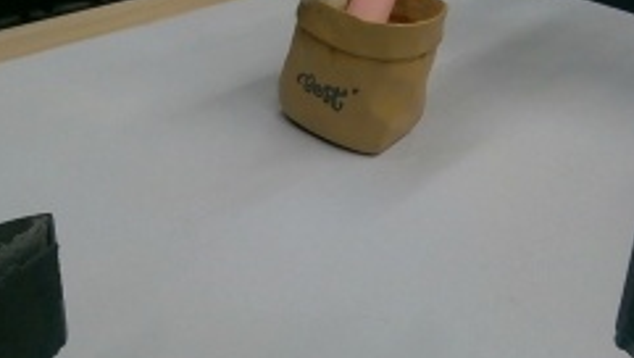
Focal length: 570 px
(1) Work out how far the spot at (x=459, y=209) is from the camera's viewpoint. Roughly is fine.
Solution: The spot at (x=459, y=209) lies at roughly 0.30 m from the camera.
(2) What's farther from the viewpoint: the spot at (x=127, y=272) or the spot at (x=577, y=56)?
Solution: For the spot at (x=127, y=272) versus the spot at (x=577, y=56), the deeper object is the spot at (x=577, y=56).
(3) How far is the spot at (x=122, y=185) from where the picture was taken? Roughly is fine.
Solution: The spot at (x=122, y=185) has a depth from the camera of 0.28 m.
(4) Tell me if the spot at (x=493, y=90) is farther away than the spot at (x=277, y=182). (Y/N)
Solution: Y.
